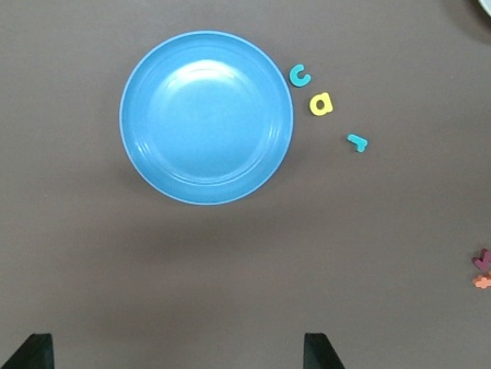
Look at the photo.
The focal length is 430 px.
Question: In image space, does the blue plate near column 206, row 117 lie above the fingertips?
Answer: yes

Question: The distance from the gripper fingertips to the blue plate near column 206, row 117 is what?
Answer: 14 inches

